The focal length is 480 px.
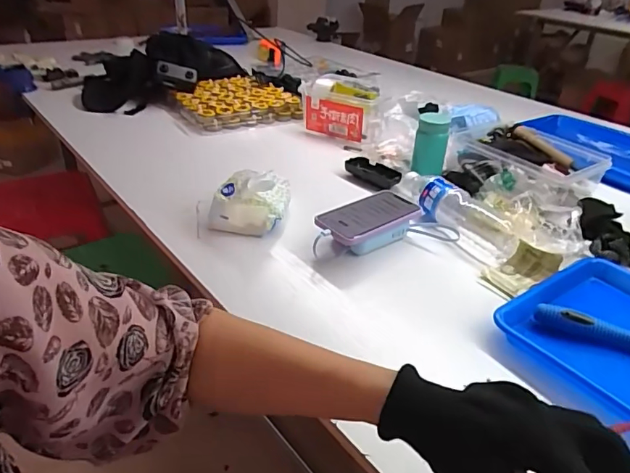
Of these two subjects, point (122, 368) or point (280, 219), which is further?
point (280, 219)

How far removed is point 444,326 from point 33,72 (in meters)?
1.166

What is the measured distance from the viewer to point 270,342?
359 mm

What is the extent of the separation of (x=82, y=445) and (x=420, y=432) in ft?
0.793

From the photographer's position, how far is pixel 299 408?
34.1cm

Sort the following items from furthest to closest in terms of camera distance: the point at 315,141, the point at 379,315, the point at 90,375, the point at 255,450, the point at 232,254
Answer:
the point at 255,450 → the point at 315,141 → the point at 232,254 → the point at 379,315 → the point at 90,375

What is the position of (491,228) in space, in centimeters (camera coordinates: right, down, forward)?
(27.6, -1.2, 75.2)

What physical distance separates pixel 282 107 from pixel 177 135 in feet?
0.860

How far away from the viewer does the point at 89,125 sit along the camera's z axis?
3.703ft

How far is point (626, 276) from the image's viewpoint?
662 mm

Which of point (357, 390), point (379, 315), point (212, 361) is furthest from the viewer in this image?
point (379, 315)

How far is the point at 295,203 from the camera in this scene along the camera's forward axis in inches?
31.39

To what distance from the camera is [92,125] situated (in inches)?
44.44

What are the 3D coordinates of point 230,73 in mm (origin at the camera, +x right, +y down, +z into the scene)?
(-237, -454, 1342)

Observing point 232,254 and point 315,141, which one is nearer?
point 232,254

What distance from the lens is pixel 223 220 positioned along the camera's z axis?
711mm

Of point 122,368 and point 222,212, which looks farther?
point 222,212

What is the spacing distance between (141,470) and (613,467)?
1199 mm

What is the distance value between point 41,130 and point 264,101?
158.6cm

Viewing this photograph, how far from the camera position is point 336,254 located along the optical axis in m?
0.690

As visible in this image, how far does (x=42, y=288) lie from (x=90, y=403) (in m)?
0.096

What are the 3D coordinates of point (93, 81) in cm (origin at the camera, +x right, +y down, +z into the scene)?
(-58.3, -40.8, 126.7)

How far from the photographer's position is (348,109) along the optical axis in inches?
40.25
